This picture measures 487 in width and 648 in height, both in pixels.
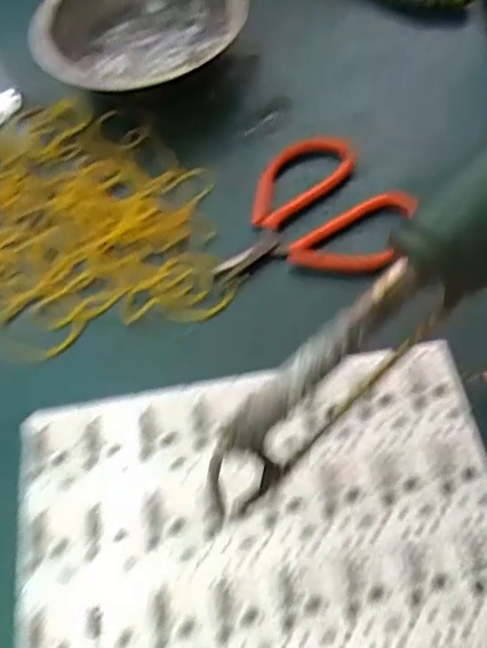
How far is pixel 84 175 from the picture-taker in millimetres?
384

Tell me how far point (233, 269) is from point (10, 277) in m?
0.123

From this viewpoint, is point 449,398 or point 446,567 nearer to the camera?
point 446,567

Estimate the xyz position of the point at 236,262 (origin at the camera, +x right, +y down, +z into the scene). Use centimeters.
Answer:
(-0.4, -3.3, 34.7)

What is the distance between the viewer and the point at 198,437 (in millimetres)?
302

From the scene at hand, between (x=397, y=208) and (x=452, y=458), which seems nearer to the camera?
(x=452, y=458)

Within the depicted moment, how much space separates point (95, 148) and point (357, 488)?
0.252m

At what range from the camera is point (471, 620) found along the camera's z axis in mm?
255

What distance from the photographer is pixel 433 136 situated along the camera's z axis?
387 millimetres

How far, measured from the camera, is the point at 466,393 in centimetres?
30.1

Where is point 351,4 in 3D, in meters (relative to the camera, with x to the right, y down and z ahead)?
(0.074, -0.220, 0.439)

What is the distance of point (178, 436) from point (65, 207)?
15.6cm

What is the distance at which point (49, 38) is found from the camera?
0.393m

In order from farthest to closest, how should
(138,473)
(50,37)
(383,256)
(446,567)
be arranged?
(50,37) > (383,256) > (138,473) > (446,567)

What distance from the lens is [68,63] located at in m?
0.385

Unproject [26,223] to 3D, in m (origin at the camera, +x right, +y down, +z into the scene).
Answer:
(-0.124, -0.058, 0.371)

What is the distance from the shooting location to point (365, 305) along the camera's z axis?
210 mm

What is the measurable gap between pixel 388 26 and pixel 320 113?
9.0 cm

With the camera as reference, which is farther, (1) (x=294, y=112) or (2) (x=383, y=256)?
(1) (x=294, y=112)

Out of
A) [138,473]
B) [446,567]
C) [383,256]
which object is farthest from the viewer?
[383,256]

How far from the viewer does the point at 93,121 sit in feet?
1.332

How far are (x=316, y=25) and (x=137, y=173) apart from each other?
0.552ft

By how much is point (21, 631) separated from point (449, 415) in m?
0.205
